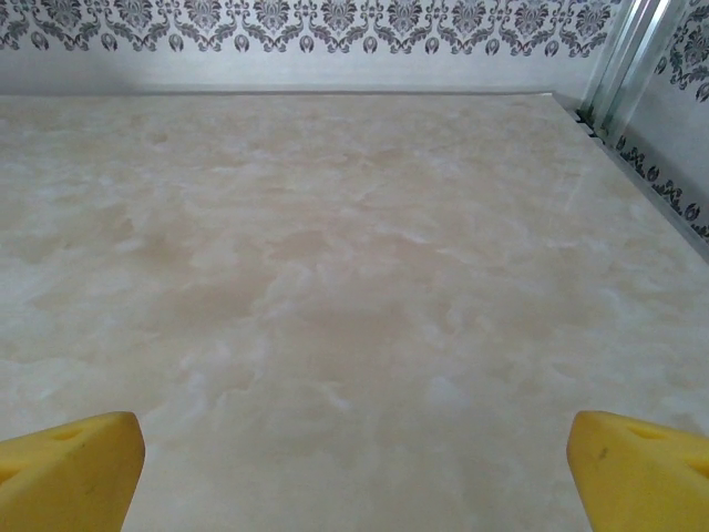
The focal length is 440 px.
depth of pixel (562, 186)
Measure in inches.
Maybe 12.9 in.
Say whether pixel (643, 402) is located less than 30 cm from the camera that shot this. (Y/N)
Y
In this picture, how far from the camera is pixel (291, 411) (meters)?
Roughly 0.192 m.
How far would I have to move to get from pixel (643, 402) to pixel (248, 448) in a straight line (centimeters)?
Around 18.0 cm.
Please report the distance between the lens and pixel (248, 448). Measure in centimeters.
18.0 cm.
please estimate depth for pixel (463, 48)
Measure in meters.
0.419 m.
